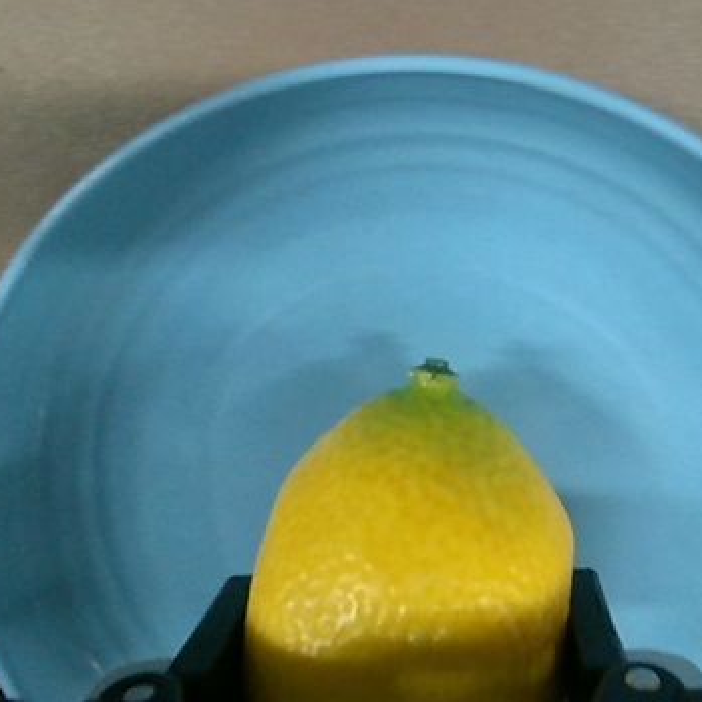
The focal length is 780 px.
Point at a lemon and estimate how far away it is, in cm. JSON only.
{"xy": [415, 560], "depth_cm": 11.9}
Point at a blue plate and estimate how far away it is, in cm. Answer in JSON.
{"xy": [419, 216], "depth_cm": 16.2}
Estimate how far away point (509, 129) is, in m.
0.15
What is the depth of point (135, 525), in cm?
17.8
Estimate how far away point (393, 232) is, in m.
0.16
